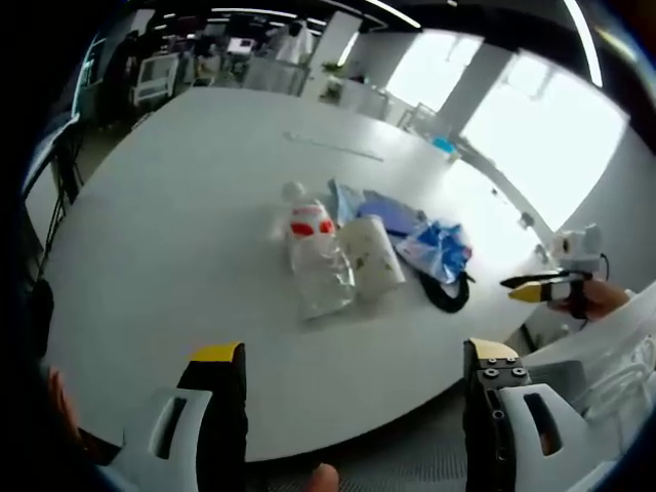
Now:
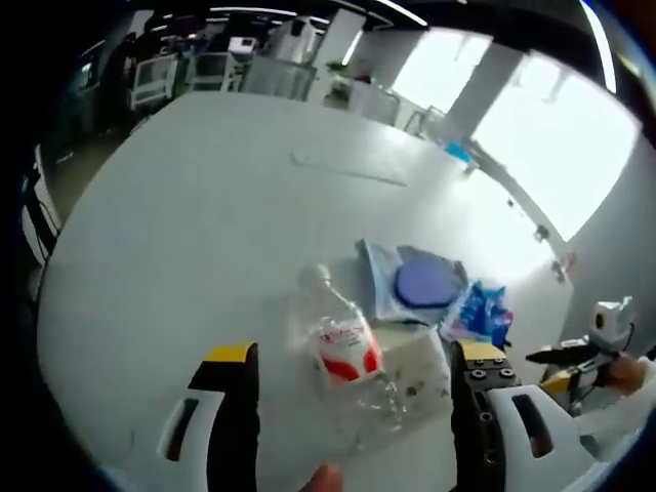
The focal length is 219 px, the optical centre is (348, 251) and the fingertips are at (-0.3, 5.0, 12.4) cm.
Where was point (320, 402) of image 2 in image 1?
[287, 275]
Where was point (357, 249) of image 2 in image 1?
[329, 188]
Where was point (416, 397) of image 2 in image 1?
[364, 268]
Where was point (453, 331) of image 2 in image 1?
[410, 250]
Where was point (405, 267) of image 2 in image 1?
[368, 204]
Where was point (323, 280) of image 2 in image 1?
[300, 192]
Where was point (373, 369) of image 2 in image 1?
[327, 231]
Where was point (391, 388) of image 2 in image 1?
[341, 255]
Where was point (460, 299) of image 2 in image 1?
[418, 231]
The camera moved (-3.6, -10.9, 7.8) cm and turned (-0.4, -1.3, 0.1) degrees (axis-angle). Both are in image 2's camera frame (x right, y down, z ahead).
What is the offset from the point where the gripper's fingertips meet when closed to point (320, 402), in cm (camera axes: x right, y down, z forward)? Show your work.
Same point in image 1: (287, 275)
Lens distortion: too large to triangulate
Depth ~ 16.2 cm
Right of the camera ~ -2.6 cm
Down from the camera ~ 13.6 cm
From the fingertips = (right, down, depth) - fingertips = (-2.6, 13.6, 16.2) - (-0.3, 5.0, 12.4) = (-2.3, 8.6, 3.8) cm
Between the fingers? no
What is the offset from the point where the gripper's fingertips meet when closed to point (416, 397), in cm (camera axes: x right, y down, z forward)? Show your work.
Same point in image 1: (364, 268)
Lens distortion: too large to triangulate
Depth ~ 15.0 cm
Right of the camera ~ 5.8 cm
Down from the camera ~ 12.5 cm
From the fingertips = (right, down, depth) - fingertips = (5.8, 12.5, 15.0) - (-0.3, 5.0, 12.4) = (6.1, 7.5, 2.6) cm
Between the fingers? no
